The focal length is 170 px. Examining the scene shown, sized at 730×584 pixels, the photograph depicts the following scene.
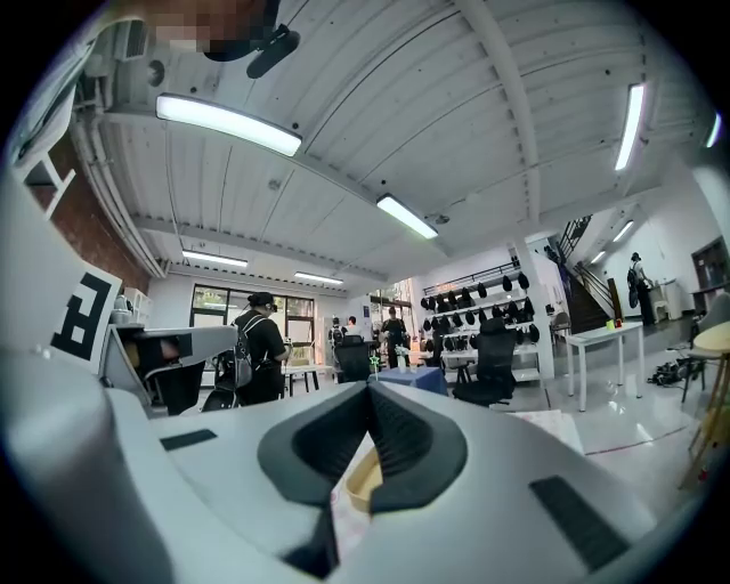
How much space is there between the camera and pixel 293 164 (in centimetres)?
136.0

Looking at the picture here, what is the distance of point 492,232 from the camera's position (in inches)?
122.63

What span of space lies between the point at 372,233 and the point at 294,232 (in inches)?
55.93

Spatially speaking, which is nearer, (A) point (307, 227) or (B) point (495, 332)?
(B) point (495, 332)

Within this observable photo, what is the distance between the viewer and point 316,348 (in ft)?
17.918

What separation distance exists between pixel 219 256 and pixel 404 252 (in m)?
3.835

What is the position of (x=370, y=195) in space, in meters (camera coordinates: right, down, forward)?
(0.038, -1.328, 2.087)

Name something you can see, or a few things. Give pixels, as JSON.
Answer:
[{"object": "container", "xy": [363, 483]}]

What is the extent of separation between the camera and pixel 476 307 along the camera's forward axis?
2.780 metres

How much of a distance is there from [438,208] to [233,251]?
13.405 feet

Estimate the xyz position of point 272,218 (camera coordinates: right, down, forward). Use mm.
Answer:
(-1516, -1241, 2413)

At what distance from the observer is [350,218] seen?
2673 mm

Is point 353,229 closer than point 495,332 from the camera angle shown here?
No

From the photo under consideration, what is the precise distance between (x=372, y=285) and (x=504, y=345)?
165.33 inches

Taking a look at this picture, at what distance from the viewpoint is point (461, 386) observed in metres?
1.724

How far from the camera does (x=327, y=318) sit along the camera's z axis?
5.511 metres

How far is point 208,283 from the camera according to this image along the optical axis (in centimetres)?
370.7

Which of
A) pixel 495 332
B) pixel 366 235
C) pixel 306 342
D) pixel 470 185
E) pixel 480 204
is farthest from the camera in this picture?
pixel 306 342
